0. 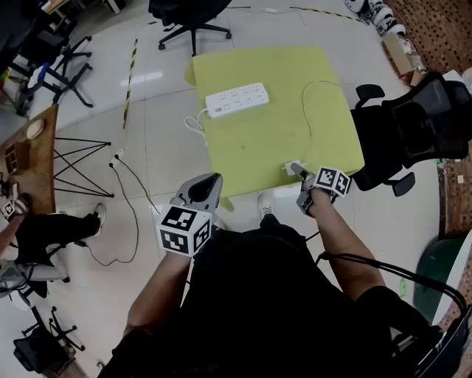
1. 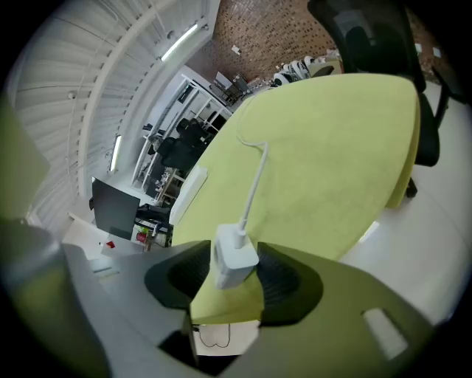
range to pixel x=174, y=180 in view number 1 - 4031 mm
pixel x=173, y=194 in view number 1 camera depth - 3549 mm
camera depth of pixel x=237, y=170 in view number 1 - 213 mm
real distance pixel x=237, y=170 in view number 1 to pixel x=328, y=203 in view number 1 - 161 mm
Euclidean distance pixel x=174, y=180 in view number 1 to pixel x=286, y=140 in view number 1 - 4568 mm
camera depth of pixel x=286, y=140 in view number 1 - 151 mm
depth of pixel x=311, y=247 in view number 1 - 74 mm
